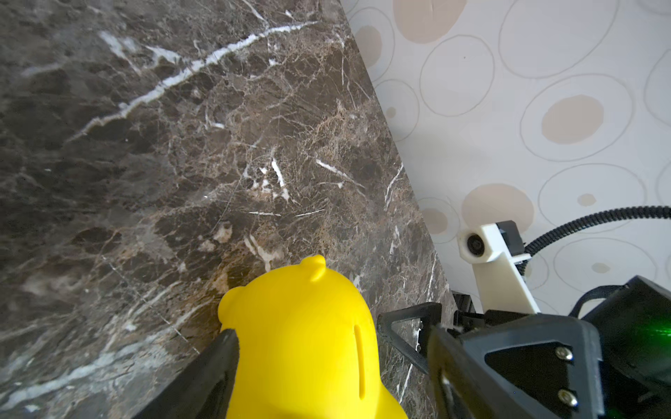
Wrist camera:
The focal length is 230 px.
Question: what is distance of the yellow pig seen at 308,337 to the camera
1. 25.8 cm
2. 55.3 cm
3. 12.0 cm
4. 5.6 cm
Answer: 3.

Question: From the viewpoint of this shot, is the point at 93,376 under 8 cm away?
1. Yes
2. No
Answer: 2.

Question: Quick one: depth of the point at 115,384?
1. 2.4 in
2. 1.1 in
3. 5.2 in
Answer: 3.

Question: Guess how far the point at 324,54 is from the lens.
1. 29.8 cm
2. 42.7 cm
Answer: 1.

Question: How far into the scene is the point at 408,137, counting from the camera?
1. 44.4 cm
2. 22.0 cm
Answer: 1.

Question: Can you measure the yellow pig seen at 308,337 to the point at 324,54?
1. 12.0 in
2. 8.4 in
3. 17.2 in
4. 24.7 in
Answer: 1.

